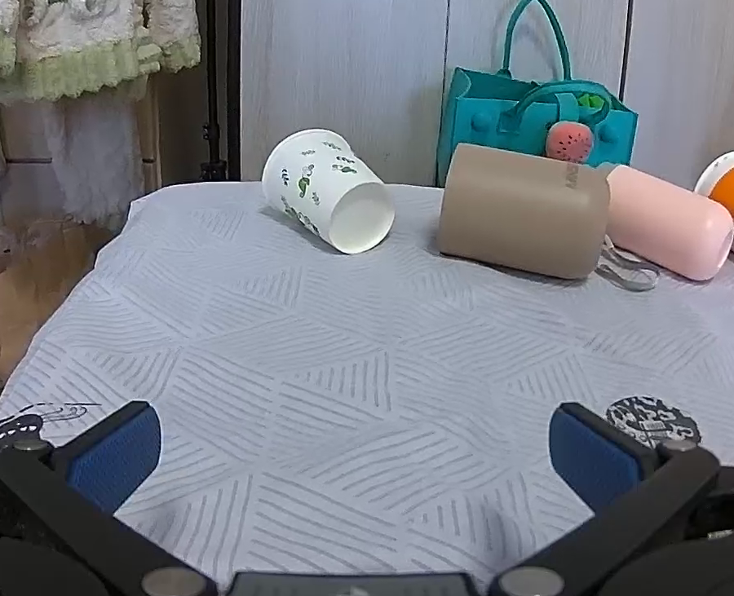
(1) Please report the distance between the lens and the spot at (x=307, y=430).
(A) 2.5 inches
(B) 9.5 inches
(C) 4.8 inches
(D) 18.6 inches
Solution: B
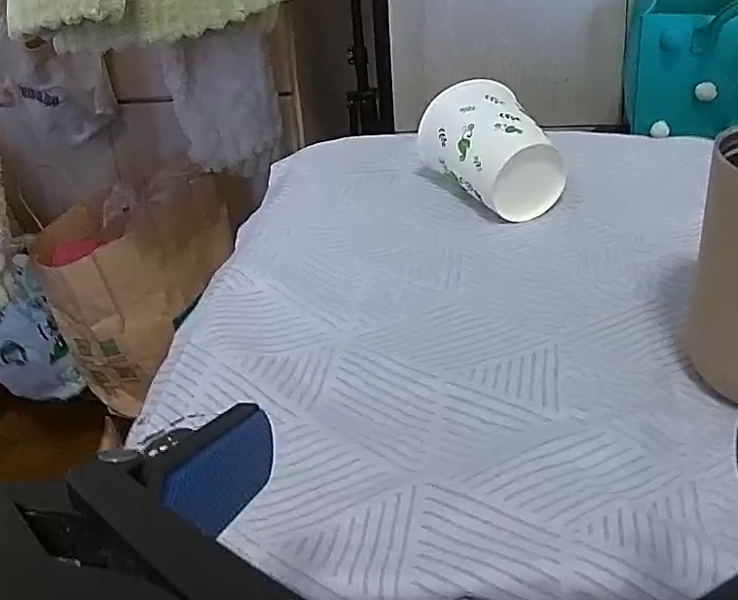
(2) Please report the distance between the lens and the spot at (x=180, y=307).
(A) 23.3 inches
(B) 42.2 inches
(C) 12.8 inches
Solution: B
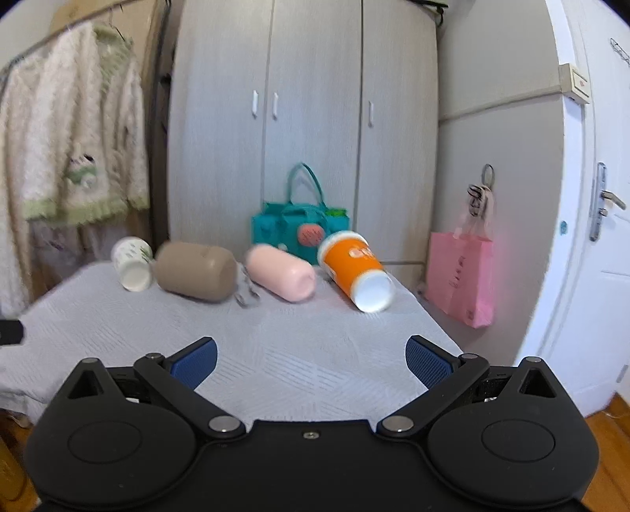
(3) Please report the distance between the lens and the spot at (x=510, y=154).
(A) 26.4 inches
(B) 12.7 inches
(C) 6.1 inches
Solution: A
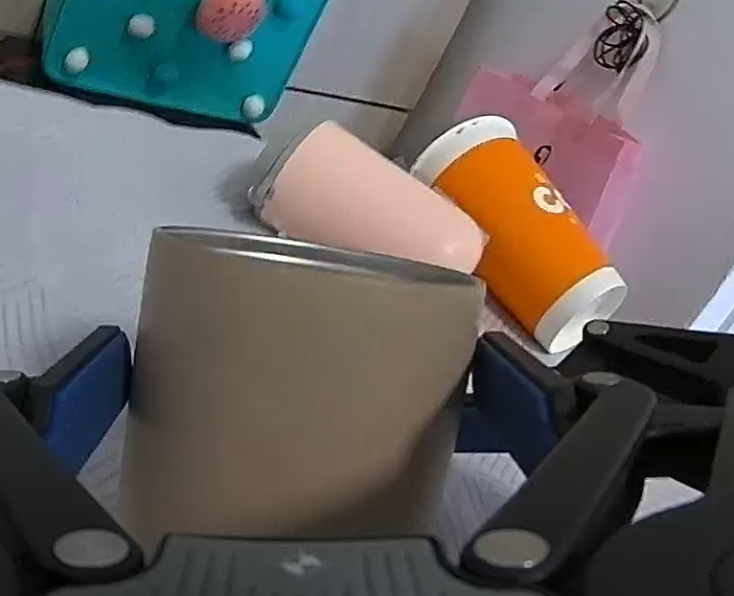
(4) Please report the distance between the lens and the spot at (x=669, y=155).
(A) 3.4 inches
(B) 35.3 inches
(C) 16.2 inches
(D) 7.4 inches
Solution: B
